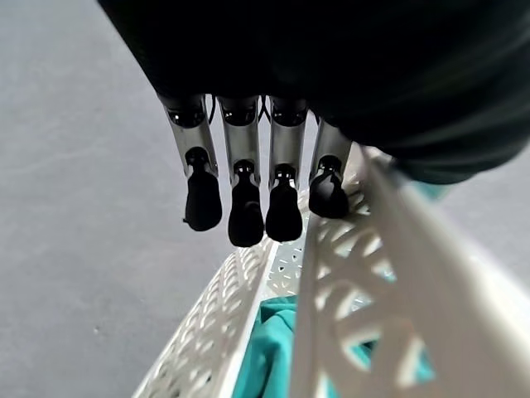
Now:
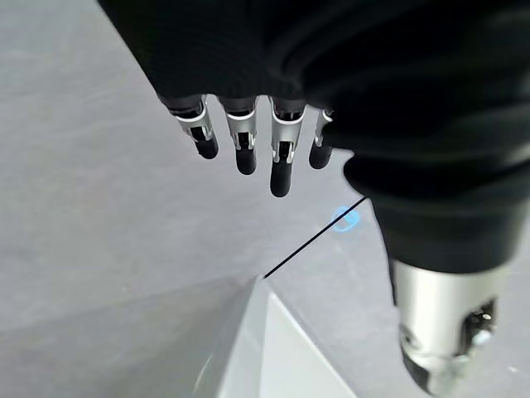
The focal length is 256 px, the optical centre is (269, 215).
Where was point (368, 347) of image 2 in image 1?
hidden
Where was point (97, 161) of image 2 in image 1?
[41, 199]
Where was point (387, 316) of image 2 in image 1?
hidden
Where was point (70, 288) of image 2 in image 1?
[34, 335]
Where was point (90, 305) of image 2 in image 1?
[56, 350]
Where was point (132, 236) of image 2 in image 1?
[86, 271]
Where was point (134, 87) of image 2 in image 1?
[67, 118]
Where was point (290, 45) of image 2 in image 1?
on the gripper
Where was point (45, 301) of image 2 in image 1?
[13, 352]
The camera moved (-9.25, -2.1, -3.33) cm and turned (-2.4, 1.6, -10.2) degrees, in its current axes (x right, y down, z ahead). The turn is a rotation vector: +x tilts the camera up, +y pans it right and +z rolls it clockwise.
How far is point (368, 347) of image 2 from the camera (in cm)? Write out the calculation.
Same point in image 1: hidden, so can't triangulate
Depth by eye: about 48.4 cm
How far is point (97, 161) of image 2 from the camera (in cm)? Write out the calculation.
Same point in image 1: (41, 199)
Lens distortion: small
Without the rotation = (41, 199) rotated by (2.4, -1.6, 10.2) degrees = (34, 146)
Disparity in x = 34 - 97 = -63 px
Pixels from centre = 34 - 269 = -235 px
Depth = (focal length * move right - pixels from centre * move ahead) / disparity = (256 * (-9.25) - (-235) * (-3.33)) / (-63) = (-2368 - 782.55) / (-63) = -3150.55 / (-63) = 50.0 cm
